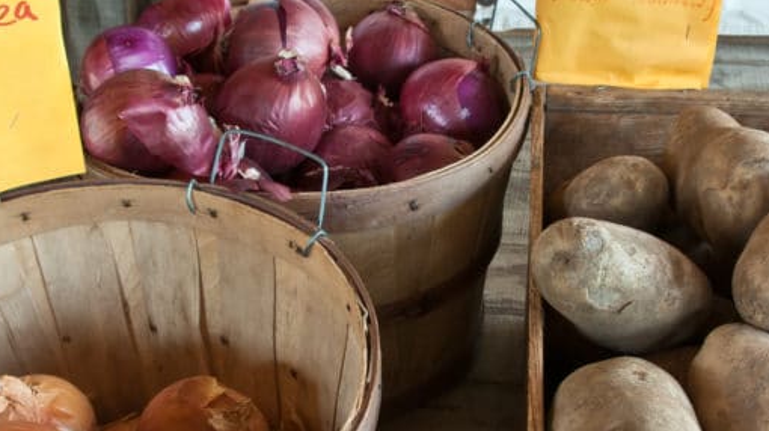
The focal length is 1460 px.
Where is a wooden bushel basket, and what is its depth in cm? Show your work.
Position in the image: (425, 220)
Endpoints: (407, 406), (445, 8)
Apparent size = √((445 − 407)² + (406 − 8)²) = 400 px
Real size ≈ 31.7 cm
Distance = focal length × real size ÷ apparent size = 1460 × 31.7 ÷ 400 = 115.7 cm
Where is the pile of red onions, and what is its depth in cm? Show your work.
Position in the image: (282, 95)
Endpoints: (79, 86), (508, 107)
Apparent size = √((508 − 79)² + (107 − 86)²) = 430 px
Real size ≈ 37.1 cm
Distance = focal length × real size ÷ apparent size = 1460 × 37.1 ÷ 430 = 126.0 cm
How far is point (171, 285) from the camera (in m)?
1.119
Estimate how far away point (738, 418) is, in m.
0.924
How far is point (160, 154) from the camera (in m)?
1.135
